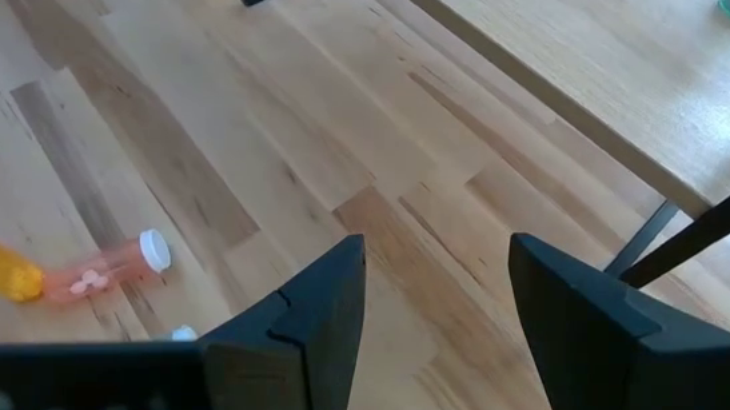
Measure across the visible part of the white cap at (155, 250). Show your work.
Physical span ≈ 2.5 cm
Opposite edges: (146, 231), (164, 268)
Span in pixels = √((164 - 146)² + (268 - 231)²) = 41 px
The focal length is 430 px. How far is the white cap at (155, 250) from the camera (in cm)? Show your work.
Distance from the camera = focal length × physical span / span in pixels = 430 × 2.5 / 41 = 26.2 cm
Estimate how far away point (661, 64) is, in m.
0.20
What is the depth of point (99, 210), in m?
0.29
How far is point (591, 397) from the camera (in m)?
0.07
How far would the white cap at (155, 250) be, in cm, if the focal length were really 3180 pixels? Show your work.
Distance from the camera = focal length × physical span / span in pixels = 3180 × 2.5 / 41 = 193.9 cm
